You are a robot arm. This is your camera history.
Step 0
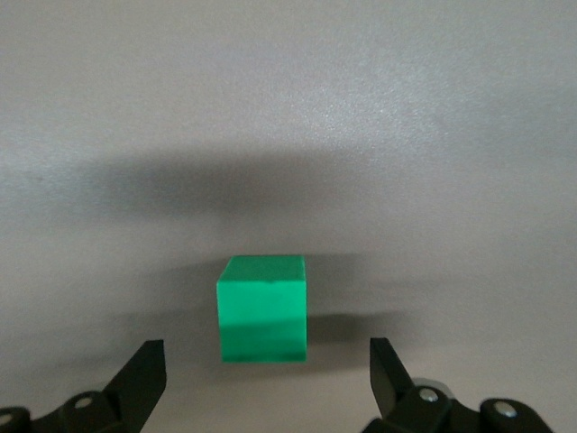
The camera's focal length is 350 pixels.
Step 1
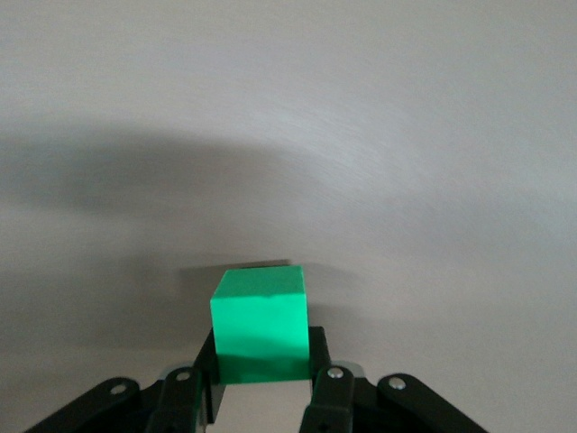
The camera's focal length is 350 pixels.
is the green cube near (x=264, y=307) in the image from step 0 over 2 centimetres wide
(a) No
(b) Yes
(b) Yes
